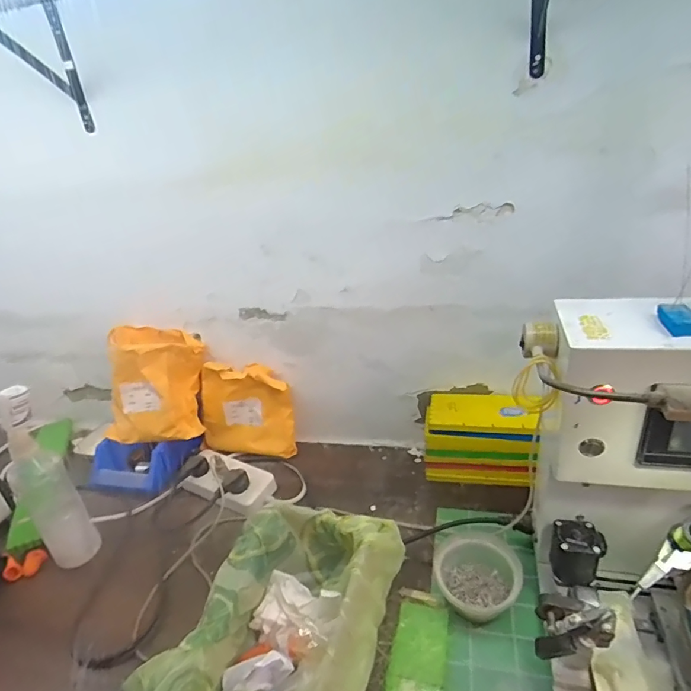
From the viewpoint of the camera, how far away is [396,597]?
21.86 inches

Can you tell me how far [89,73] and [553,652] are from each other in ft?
2.886

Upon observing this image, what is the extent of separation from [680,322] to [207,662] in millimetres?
515

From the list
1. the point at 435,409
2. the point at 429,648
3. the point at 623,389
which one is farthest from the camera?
the point at 435,409

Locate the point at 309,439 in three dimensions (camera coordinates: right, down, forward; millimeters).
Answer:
(-66, 170, 831)

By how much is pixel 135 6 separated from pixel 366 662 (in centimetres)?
82.2

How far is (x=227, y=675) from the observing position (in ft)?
1.523

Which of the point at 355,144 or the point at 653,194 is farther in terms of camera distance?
the point at 355,144

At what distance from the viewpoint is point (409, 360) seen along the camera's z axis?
2.440ft

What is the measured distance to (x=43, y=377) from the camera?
93.9cm

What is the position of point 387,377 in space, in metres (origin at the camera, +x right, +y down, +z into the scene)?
(0.071, 0.054, 0.773)

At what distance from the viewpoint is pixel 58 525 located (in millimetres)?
617

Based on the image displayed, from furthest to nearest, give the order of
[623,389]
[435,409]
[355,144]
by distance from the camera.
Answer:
[435,409] → [355,144] → [623,389]

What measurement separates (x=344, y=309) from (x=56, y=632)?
0.567m

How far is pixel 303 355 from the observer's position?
0.787 meters

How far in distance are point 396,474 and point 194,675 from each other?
40.6cm

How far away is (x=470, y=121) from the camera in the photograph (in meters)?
0.561

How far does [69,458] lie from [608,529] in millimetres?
874

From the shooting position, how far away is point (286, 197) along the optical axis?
0.659 m

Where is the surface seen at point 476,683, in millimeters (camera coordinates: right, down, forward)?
(135, 349, 475)

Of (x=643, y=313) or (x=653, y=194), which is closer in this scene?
(x=643, y=313)

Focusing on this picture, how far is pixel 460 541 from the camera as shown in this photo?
21.99 inches
